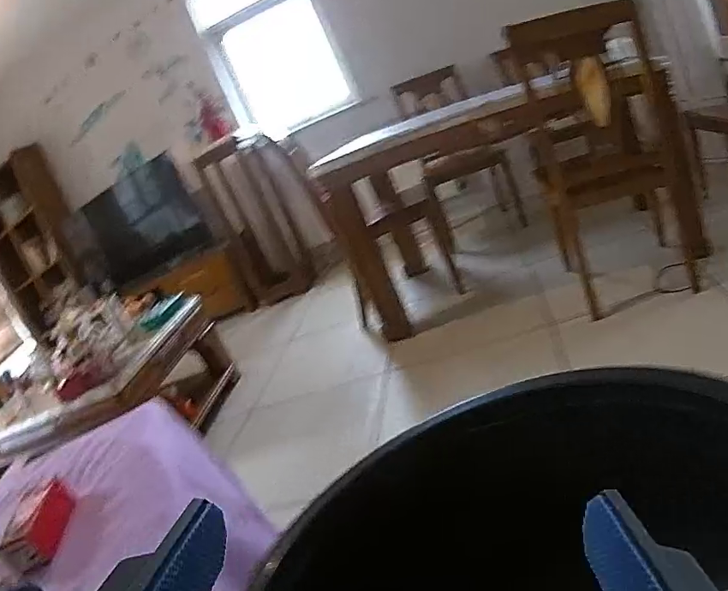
Prompt: distance from camera to pixel <301, 389>?
Response: 6.9 ft.

Prompt: Find the distance between pixel <81, 63> and pixel <301, 389>.
Response: 10.7 ft.

Prompt: Distance from pixel <53, 60> to pixel <563, 575>?
Response: 15.2 ft.

Prompt: How far away from the viewer does pixel <81, 63> sit?
Response: 11.2 ft.

Prompt: Give an estimate of the distance between pixel <16, 93> and pixel <464, 466>.
Response: 16.0 ft.

Prompt: What depth would a depth sensor at the camera report for pixel <53, 60>?
Response: 11.3 ft.

